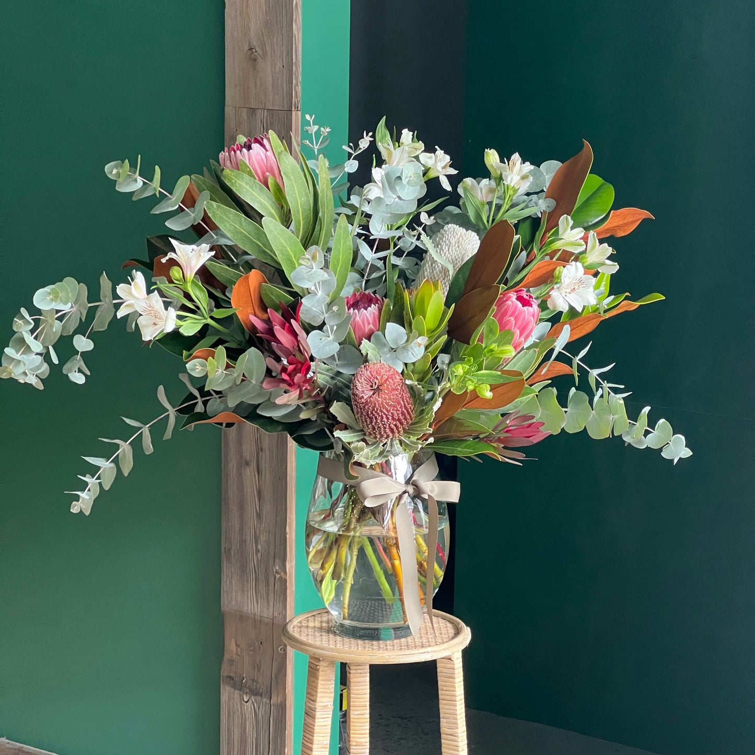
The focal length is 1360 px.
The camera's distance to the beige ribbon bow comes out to 6 feet.
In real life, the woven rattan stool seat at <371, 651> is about 1 foot long.
